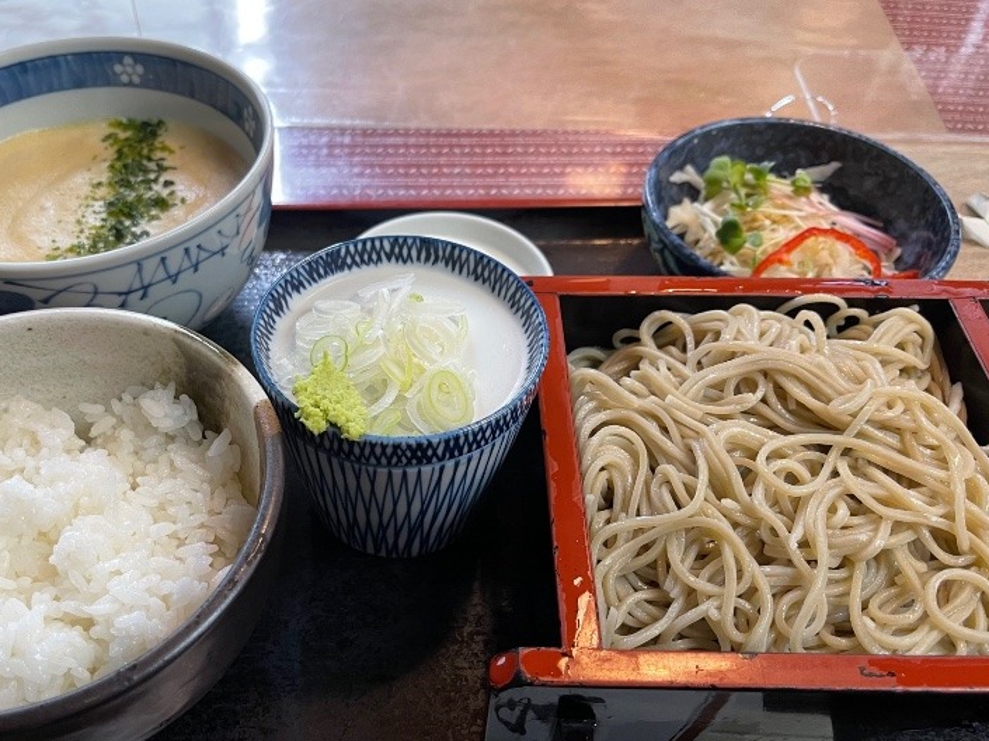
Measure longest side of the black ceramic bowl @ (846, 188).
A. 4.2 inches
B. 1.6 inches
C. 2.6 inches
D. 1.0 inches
A
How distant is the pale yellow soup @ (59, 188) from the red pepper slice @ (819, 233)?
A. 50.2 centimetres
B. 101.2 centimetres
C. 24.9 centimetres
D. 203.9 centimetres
C
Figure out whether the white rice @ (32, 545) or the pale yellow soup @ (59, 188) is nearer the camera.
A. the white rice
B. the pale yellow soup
A
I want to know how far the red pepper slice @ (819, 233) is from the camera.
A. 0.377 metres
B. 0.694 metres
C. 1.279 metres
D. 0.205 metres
A
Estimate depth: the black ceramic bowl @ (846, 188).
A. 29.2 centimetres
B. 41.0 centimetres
B
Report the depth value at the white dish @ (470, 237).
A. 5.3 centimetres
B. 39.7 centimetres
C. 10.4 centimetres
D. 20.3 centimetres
B
